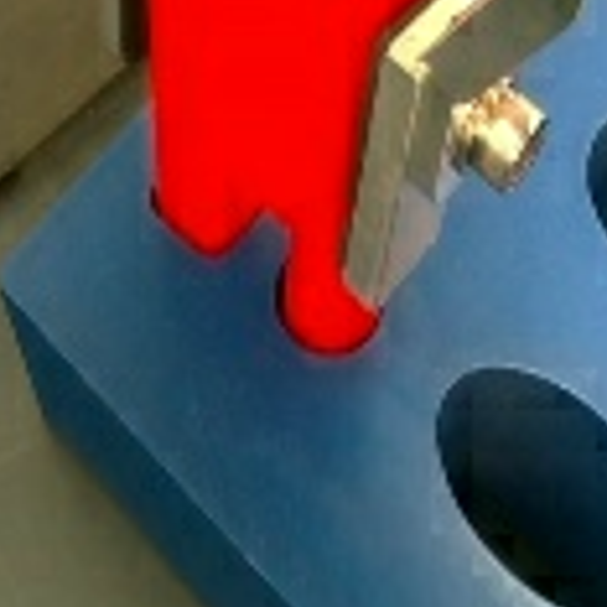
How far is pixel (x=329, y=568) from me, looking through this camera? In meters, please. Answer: 0.146 meters.
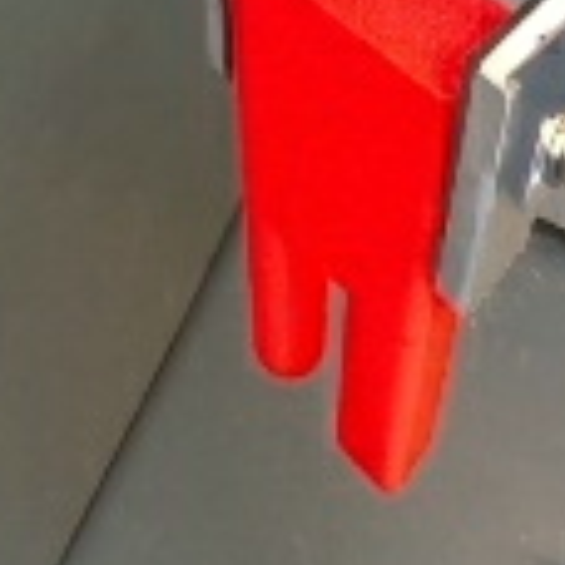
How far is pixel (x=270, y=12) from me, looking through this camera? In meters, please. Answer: 0.134 meters.
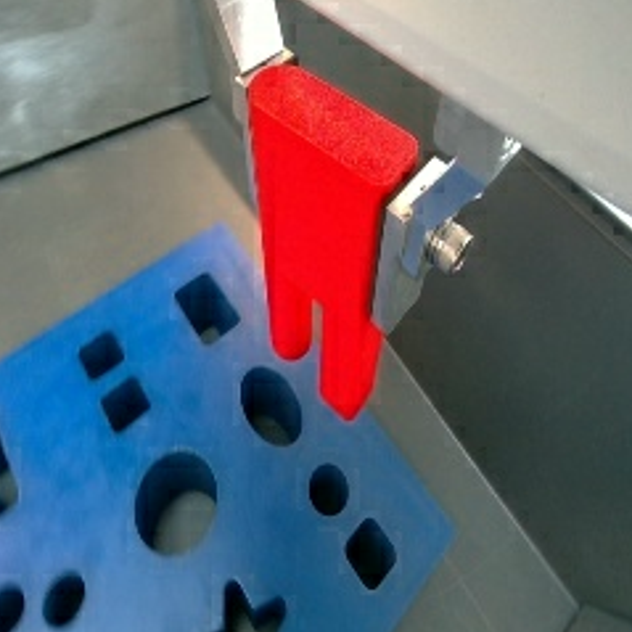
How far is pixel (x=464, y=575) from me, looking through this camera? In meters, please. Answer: 0.263 meters.
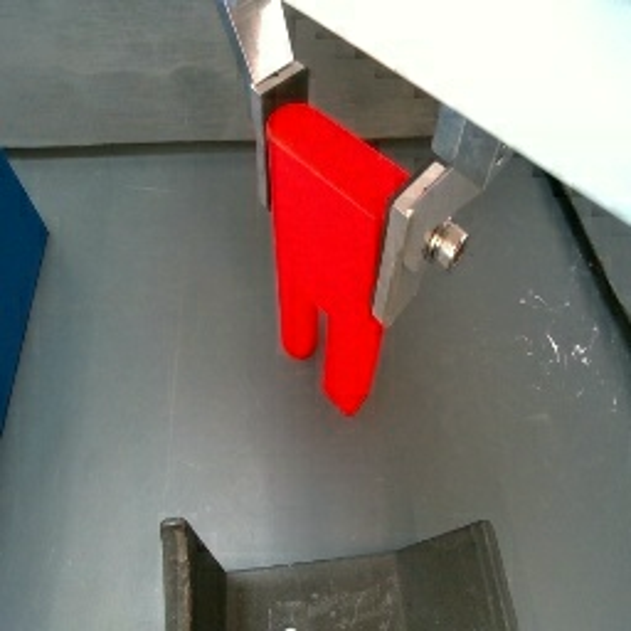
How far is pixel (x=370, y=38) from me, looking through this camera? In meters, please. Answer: 0.085 meters.
